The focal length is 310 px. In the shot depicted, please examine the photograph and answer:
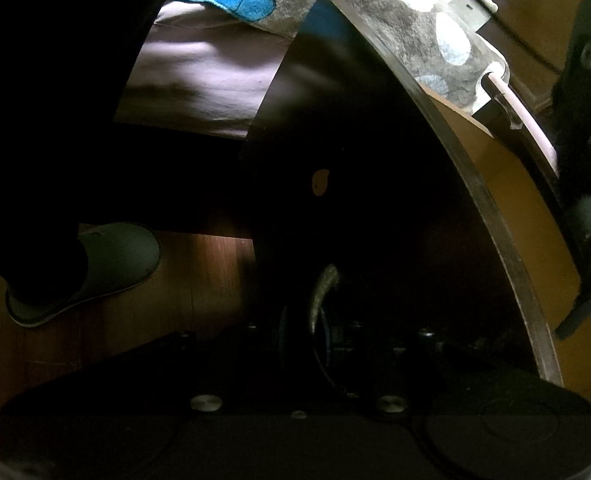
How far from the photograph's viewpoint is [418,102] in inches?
4.55

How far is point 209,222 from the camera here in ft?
1.540

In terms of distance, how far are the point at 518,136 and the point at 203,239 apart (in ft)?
1.525

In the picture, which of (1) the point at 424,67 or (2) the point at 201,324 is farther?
(2) the point at 201,324

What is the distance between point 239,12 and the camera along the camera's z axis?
232mm

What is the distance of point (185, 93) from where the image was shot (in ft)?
0.939

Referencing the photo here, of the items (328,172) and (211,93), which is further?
(211,93)

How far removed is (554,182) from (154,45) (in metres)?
0.421

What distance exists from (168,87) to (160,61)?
3.0cm

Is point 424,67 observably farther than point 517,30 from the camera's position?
No

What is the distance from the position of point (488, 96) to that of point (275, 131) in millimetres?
380

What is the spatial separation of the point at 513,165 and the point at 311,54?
11.79 inches

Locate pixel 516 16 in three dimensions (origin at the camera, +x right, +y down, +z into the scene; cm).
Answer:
(45.7, -46.7, 39.5)

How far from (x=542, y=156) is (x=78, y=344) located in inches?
23.33

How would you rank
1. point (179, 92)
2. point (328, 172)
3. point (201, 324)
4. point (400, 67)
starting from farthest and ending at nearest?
point (201, 324) → point (179, 92) → point (328, 172) → point (400, 67)

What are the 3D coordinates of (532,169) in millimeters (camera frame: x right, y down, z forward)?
(261, -79, 265)

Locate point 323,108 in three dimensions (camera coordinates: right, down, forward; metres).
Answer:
(0.017, -0.080, 0.177)

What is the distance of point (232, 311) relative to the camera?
1.505 ft

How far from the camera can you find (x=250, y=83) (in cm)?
29.5

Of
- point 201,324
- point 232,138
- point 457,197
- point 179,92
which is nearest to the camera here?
point 457,197

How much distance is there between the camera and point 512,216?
0.345 meters

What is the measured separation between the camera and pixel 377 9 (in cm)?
26.5

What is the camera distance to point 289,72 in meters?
0.219
